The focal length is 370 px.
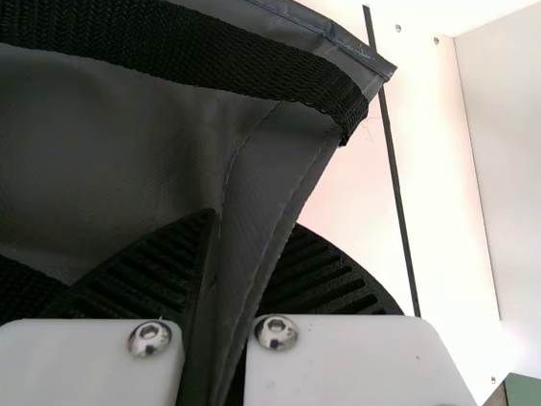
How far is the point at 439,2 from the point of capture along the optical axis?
1.991 ft

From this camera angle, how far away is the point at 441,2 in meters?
0.608

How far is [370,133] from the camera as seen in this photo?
1.792 ft

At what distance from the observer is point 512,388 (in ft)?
6.215

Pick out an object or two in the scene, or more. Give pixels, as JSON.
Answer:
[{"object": "gray bag", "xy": [271, 169]}]

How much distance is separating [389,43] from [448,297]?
436mm

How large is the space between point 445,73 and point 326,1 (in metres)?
0.331

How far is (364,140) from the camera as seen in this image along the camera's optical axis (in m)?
0.537

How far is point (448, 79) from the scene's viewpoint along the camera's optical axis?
720 mm

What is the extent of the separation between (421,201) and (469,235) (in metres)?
0.171

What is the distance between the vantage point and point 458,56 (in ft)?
2.479

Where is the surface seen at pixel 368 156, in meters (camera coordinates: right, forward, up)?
(0.140, 0.538, 0.067)

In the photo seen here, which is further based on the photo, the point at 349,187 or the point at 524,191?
the point at 524,191

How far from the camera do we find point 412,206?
598 mm

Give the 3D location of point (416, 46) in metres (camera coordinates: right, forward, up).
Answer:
(0.258, 0.653, 0.278)

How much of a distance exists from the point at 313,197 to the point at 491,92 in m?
0.499

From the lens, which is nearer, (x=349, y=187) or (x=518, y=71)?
(x=349, y=187)
